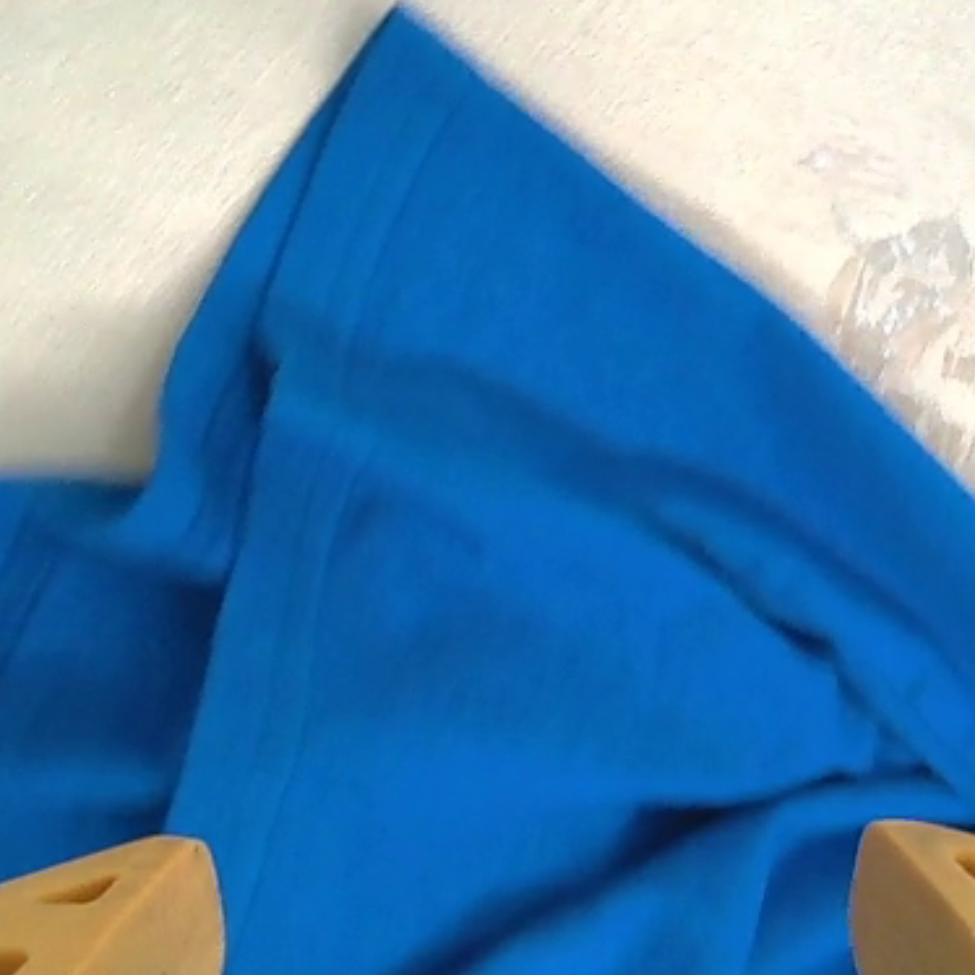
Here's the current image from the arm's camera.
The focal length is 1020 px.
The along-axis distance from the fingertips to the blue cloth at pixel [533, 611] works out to 0.097 m.
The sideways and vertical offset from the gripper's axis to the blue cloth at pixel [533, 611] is 0.001 m right and 0.033 m down.
